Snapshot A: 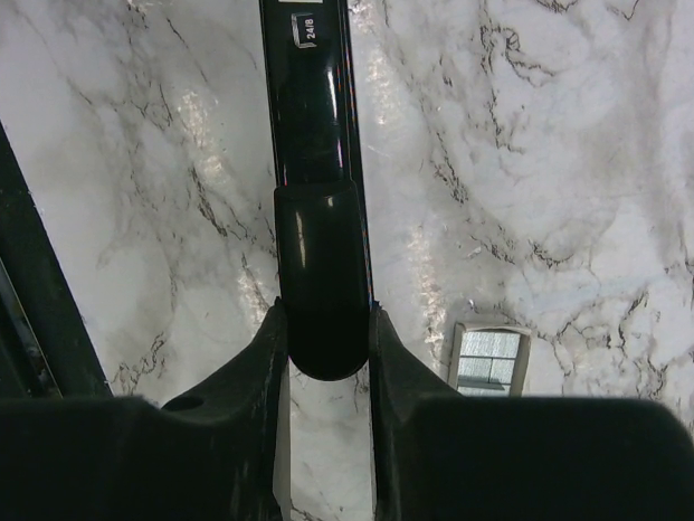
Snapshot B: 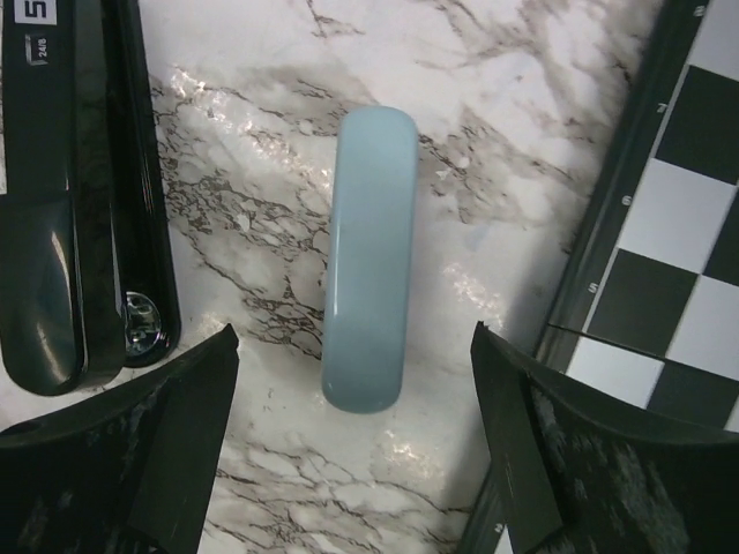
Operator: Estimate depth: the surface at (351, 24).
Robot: Seen from the camera, the surface at (351, 24) lies at a depth of 17.9 centimeters.
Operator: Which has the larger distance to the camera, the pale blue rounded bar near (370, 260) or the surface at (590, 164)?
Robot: Of the pale blue rounded bar near (370, 260) and the surface at (590, 164), the more remote from the camera is the surface at (590, 164).
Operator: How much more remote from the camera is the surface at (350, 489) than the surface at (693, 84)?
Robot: The camera's distance to the surface at (350, 489) is greater than its distance to the surface at (693, 84) by 4.4 centimeters.
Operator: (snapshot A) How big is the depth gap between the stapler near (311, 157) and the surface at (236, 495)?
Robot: Along the optical axis, the stapler near (311, 157) is offset behind the surface at (236, 495) by 6.5 centimeters.
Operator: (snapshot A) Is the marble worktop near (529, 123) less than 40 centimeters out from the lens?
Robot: yes
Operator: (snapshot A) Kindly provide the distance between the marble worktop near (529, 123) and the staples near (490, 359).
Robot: Going straight from the marble worktop near (529, 123) to the staples near (490, 359) covers 10.2 centimeters.
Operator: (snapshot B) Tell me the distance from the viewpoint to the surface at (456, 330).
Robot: Looking through the camera, the surface at (456, 330) is about 19.9 centimeters away.
